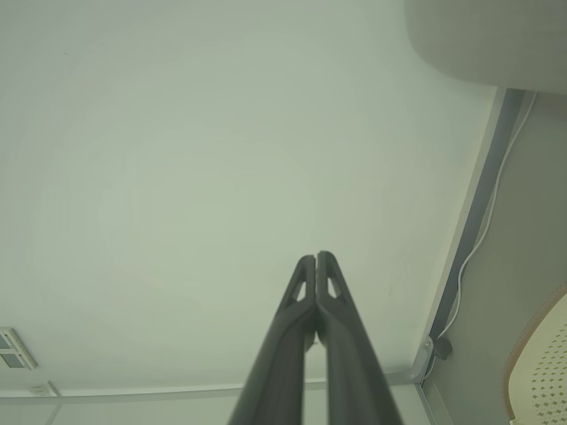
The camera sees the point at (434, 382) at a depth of 93 centimeters.
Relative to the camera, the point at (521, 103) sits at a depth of 60 centimeters.
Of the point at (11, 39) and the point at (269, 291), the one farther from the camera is the point at (269, 291).
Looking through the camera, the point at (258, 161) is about 67 centimeters away.
